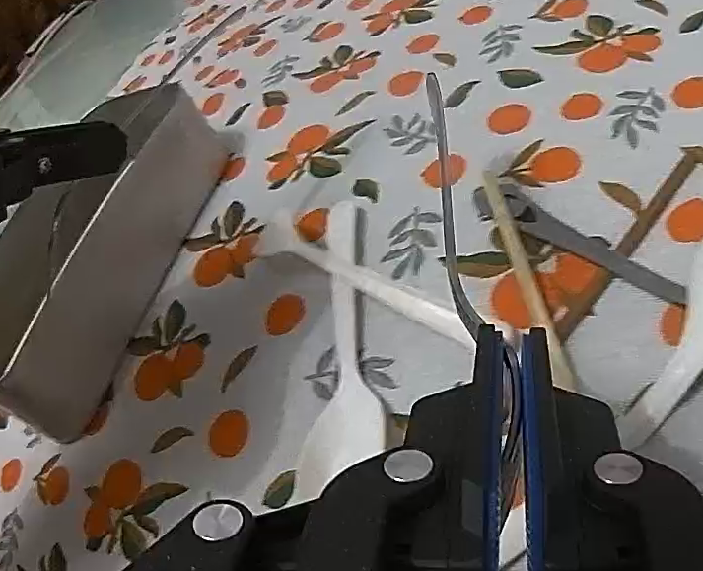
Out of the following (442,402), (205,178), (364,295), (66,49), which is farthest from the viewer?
(66,49)

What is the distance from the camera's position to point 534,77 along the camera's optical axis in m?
0.276

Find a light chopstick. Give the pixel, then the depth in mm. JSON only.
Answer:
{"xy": [522, 263], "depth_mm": 211}

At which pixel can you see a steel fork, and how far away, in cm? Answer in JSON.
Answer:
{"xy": [448, 214], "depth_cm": 25.1}

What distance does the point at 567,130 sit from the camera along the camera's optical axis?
247 millimetres

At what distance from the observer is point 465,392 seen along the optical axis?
0.331 ft

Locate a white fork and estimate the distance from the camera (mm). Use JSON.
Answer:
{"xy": [364, 282], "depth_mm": 253}

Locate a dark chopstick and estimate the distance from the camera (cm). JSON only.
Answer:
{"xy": [636, 229], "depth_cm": 20.2}

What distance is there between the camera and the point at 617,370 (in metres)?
0.178

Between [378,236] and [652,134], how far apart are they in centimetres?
12.5

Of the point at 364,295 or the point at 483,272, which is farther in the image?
the point at 364,295

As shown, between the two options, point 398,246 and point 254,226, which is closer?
point 398,246

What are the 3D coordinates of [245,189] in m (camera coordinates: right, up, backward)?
(-0.061, 0.052, -0.338)

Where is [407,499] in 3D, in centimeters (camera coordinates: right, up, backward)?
(0.6, -2.9, -7.8)

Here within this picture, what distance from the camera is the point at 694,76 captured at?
0.750ft

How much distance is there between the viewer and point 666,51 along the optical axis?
0.808 ft

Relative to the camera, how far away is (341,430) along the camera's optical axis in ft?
0.710

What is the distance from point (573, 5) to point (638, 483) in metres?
0.309

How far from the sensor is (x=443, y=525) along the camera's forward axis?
76mm

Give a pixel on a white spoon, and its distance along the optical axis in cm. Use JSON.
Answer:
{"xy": [348, 381], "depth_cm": 22.7}

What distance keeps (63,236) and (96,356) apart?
140 millimetres

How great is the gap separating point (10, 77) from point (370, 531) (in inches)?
82.49
